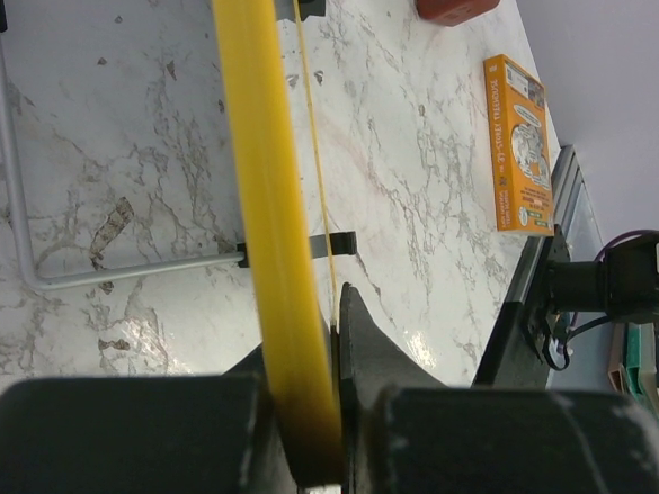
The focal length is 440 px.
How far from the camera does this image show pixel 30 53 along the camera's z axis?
17.0 cm

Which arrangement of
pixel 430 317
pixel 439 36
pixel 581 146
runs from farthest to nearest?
pixel 581 146 > pixel 439 36 > pixel 430 317

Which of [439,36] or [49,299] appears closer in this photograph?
[49,299]

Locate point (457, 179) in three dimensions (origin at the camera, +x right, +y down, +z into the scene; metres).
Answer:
(0.124, -0.065, 0.423)

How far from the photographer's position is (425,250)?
369mm

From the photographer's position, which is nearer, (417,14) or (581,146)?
(417,14)

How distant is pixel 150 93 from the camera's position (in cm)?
20.4

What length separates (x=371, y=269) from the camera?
0.313 meters

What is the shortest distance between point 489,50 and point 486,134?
0.375 feet

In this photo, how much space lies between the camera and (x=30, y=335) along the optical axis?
6.43 inches

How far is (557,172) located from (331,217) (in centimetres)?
54.8

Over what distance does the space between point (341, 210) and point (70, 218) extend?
0.540 feet

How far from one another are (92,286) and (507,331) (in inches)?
16.63

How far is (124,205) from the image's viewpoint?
192mm

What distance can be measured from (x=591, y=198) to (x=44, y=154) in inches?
33.61

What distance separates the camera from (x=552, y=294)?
0.540m

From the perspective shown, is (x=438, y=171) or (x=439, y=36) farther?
(x=439, y=36)

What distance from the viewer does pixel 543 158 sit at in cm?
54.6

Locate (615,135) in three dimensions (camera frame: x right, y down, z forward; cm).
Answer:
(46.5, -18.1, 70.1)

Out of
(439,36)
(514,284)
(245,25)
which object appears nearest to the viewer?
(245,25)

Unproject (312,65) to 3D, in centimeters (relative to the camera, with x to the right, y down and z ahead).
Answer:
(-1.1, -11.9, 28.7)

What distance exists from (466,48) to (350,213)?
11.16 inches

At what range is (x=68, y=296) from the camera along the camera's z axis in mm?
173
